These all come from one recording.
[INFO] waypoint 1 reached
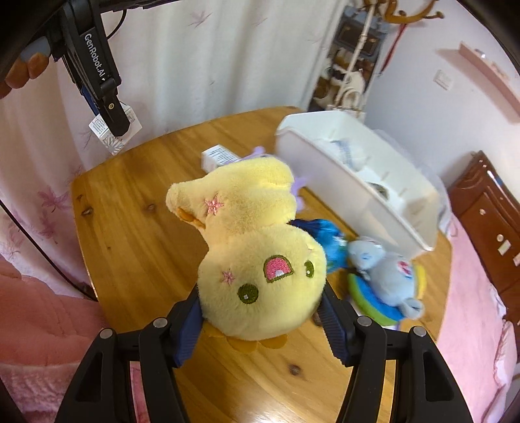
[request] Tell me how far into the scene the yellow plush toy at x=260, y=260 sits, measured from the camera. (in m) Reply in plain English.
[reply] The distance from the camera to the yellow plush toy at x=260, y=260 comes out to 0.088 metres.
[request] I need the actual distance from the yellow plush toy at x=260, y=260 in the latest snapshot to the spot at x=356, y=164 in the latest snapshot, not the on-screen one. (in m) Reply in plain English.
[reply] Straight-line distance, the yellow plush toy at x=260, y=260 in the latest snapshot to the spot at x=356, y=164 in the latest snapshot: 0.334 metres.
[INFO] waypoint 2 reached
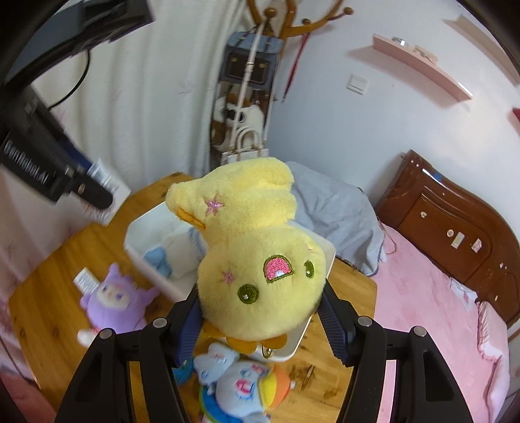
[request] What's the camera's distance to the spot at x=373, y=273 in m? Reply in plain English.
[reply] From the viewpoint of this photo, the spot at x=373, y=273 is 0.580 metres away.
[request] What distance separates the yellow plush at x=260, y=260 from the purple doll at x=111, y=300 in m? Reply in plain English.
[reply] In the real scene, the yellow plush at x=260, y=260 and the purple doll at x=111, y=300 are separated by 0.253 metres, point to point.
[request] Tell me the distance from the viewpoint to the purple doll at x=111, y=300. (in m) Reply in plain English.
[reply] The image puts the purple doll at x=111, y=300 at a depth of 0.201 metres.
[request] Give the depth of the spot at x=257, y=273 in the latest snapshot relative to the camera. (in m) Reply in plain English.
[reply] The spot at x=257, y=273 in the latest snapshot has a depth from the camera of 0.085 metres.
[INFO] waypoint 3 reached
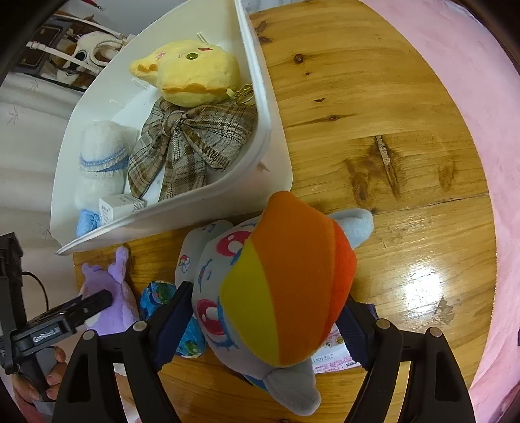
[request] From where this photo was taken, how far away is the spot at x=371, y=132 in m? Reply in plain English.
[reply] From the lens, the spot at x=371, y=132 is about 0.124 metres away.
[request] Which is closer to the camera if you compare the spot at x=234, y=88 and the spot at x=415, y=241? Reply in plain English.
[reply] Depth-wise, of the spot at x=234, y=88 and the spot at x=415, y=241, the nearer is the spot at x=415, y=241.
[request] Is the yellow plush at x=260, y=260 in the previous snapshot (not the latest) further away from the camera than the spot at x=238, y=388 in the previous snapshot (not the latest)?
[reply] No
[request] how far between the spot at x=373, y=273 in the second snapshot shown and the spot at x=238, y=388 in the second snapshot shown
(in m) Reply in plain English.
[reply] As the crow flies, the spot at x=373, y=273 in the second snapshot shown to the spot at x=238, y=388 in the second snapshot shown is 0.572 metres.
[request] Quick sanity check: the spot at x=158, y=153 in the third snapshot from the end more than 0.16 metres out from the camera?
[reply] Yes
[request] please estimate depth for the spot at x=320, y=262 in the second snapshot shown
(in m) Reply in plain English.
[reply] The spot at x=320, y=262 in the second snapshot shown has a depth from the camera of 0.096 metres.
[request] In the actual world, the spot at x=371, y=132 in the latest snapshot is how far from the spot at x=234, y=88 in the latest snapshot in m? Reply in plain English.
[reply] Between the spot at x=371, y=132 in the latest snapshot and the spot at x=234, y=88 in the latest snapshot, the distance is 0.116 metres.
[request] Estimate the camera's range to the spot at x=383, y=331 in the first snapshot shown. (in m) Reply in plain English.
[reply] The camera sees the spot at x=383, y=331 in the first snapshot shown at a depth of 0.061 metres.
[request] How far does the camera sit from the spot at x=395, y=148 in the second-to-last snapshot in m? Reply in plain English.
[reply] From where the picture was taken, the spot at x=395, y=148 in the second-to-last snapshot is about 0.729 metres away.
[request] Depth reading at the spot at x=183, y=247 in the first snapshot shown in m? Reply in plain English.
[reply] The camera is separated from the spot at x=183, y=247 in the first snapshot shown by 0.249 metres.
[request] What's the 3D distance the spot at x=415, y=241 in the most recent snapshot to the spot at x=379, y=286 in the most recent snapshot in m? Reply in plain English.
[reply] The straight-line distance between the spot at x=415, y=241 in the most recent snapshot and the spot at x=379, y=286 in the most recent snapshot is 0.042 metres.
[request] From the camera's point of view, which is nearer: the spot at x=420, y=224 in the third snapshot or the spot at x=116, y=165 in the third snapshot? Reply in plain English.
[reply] Comparing how far the spot at x=420, y=224 in the third snapshot and the spot at x=116, y=165 in the third snapshot are from the camera, the nearer is the spot at x=420, y=224 in the third snapshot.
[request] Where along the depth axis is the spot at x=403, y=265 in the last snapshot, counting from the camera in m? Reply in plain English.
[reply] From the lens, the spot at x=403, y=265 in the last snapshot is about 0.115 metres away.
